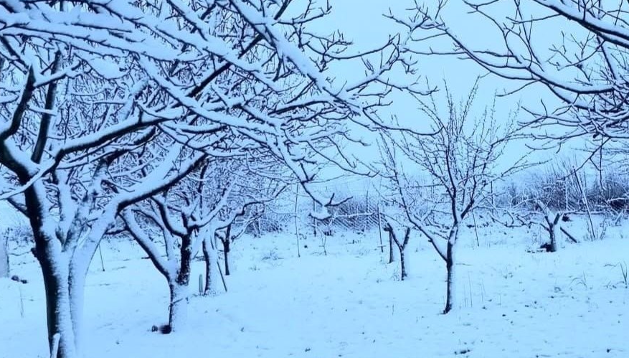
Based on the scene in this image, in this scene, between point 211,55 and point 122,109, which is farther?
point 122,109

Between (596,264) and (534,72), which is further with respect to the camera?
(596,264)

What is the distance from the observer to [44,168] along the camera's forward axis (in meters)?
3.62

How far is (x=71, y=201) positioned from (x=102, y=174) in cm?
44

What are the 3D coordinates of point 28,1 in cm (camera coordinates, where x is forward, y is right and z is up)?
(239, -129, 80)

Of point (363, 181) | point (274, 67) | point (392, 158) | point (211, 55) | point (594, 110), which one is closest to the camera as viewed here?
point (211, 55)

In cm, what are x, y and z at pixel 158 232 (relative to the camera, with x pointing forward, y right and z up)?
(2665, -792, -274)

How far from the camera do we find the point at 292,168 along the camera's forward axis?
121 inches

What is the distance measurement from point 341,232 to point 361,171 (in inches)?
1161

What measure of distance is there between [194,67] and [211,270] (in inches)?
358

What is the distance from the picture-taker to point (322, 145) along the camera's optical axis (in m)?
7.66

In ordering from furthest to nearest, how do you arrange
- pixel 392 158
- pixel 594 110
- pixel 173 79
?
pixel 392 158 → pixel 173 79 → pixel 594 110

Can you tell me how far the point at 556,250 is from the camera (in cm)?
1700

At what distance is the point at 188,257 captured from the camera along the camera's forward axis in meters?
9.93

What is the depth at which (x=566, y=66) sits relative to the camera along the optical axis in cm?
368

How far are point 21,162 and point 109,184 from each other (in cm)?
341

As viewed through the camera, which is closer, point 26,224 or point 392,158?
point 392,158

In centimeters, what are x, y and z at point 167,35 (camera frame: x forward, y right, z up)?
(257, -72, 71)

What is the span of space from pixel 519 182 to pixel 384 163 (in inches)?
1111

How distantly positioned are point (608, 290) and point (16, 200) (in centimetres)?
974

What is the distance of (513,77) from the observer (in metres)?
4.00

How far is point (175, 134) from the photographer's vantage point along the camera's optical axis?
13.5 feet

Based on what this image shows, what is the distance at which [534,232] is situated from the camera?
2386 centimetres
